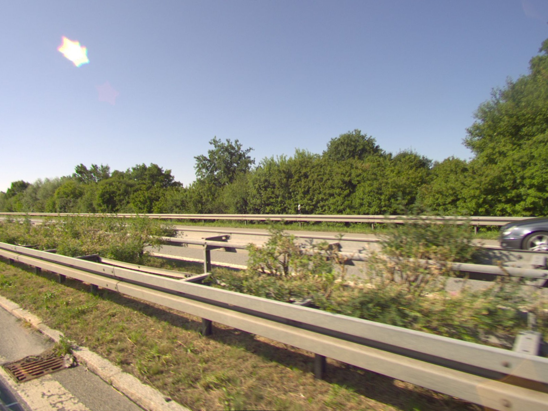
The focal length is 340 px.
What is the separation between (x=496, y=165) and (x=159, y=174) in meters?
70.0

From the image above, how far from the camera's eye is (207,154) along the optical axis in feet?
151

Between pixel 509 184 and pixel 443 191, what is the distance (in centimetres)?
269

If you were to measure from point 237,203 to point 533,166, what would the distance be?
16648 millimetres

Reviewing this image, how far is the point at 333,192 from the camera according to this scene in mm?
19189

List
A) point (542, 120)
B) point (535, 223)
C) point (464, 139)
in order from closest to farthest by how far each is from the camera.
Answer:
point (535, 223)
point (542, 120)
point (464, 139)

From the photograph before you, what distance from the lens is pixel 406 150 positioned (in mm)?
39693

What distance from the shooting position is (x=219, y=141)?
46563 millimetres

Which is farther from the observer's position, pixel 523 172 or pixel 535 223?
pixel 523 172

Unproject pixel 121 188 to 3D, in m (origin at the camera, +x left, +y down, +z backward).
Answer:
(17.89, -1.90, -39.03)

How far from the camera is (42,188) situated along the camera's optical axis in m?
57.7

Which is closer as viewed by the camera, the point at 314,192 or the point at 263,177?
the point at 314,192

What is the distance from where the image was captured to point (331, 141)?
126 ft

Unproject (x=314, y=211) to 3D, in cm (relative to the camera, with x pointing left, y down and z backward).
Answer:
(-236, 36, -2050)

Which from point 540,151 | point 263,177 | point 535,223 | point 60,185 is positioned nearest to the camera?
point 535,223

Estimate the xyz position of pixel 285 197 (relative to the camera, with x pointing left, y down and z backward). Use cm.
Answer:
(-70, -52, -2209)

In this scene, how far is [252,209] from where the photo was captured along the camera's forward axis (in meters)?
23.5

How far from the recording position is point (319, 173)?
71.6ft

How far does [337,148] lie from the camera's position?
1477 inches

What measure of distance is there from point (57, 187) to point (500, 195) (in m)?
62.8

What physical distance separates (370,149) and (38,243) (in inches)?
1314

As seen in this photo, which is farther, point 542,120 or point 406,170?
point 406,170

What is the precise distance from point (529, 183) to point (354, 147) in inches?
923
